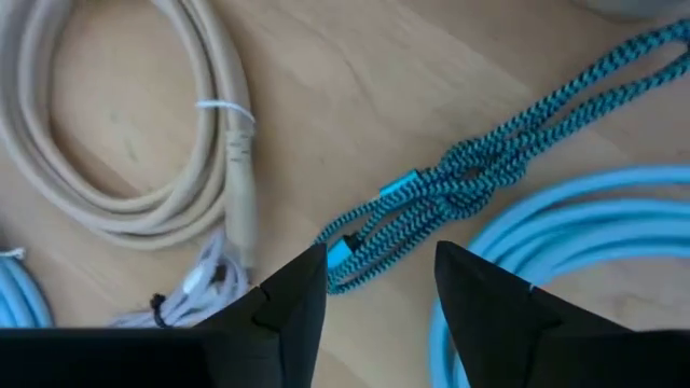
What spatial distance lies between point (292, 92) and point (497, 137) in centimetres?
8.5

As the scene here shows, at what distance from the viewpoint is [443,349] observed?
142 millimetres

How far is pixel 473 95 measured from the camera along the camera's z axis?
13.2 centimetres

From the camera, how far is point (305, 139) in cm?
15.2

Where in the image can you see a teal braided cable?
[464, 174]

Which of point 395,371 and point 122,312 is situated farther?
point 122,312

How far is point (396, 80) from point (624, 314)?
0.124 metres

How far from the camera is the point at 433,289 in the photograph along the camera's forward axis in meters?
0.147

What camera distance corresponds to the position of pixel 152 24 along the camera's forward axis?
0.534 ft

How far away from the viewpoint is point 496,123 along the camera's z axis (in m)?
0.131

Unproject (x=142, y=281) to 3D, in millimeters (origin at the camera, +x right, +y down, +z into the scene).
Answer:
(-111, 47, 188)

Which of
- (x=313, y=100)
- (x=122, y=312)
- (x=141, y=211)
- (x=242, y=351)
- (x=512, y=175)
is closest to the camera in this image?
(x=242, y=351)

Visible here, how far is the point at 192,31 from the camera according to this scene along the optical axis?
14.1 centimetres

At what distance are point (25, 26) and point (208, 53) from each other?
12.1cm

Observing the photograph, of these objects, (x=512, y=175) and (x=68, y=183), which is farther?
(x=68, y=183)

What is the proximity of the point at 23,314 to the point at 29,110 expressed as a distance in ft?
0.382

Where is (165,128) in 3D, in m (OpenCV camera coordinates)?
(-0.089, -0.033, 0.169)

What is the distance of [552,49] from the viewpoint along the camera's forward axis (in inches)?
4.84
